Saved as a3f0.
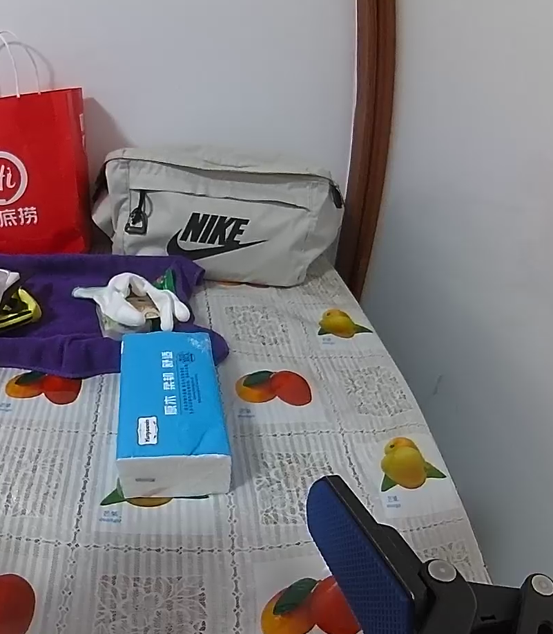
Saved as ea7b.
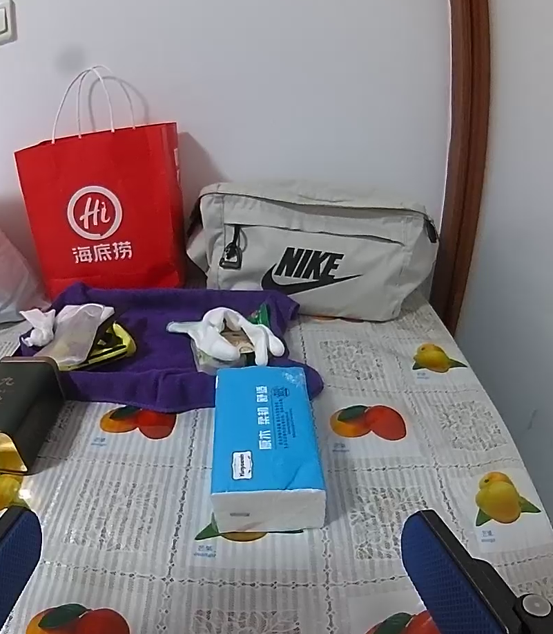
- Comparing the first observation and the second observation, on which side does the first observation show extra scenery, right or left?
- Right.
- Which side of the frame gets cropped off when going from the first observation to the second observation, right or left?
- Right.
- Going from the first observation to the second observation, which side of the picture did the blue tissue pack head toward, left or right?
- Right.
